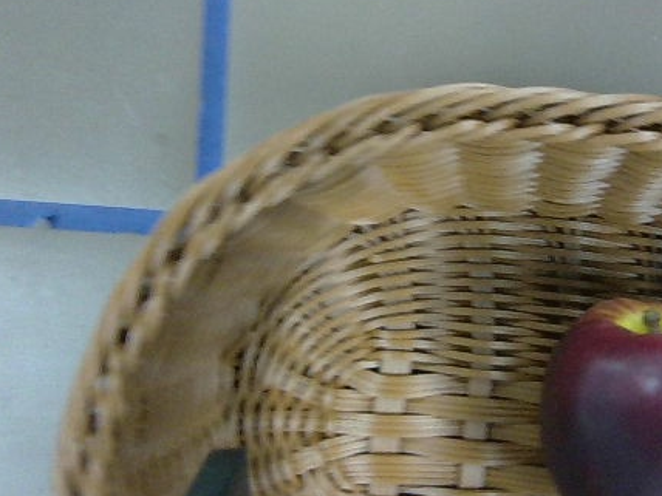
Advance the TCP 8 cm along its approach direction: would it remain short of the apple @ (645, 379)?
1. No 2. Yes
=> 1.
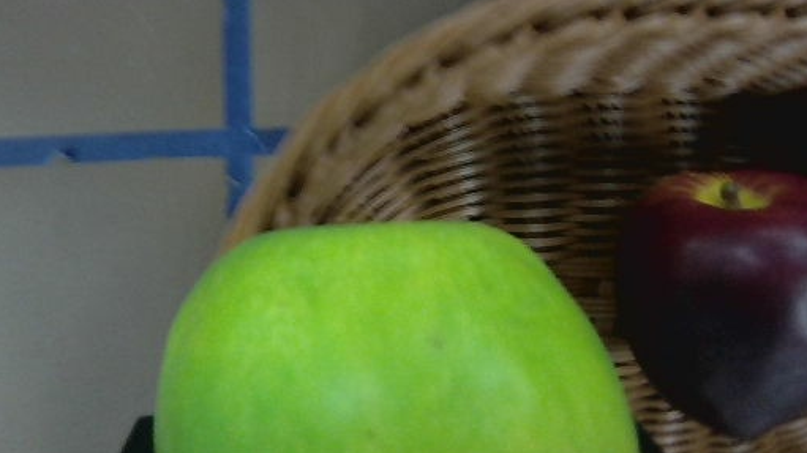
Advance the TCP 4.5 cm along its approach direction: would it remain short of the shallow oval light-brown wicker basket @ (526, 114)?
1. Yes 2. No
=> 1.
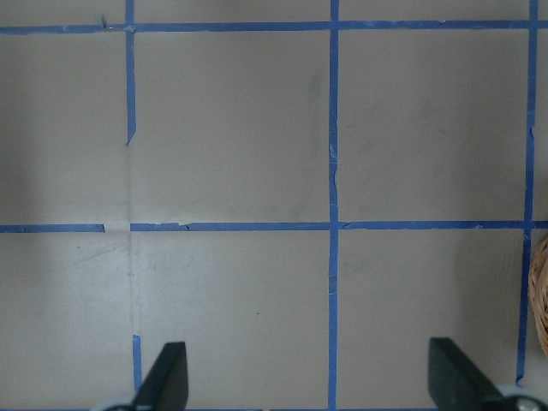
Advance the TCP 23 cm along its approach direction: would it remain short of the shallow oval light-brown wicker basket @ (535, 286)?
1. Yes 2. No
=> 1.
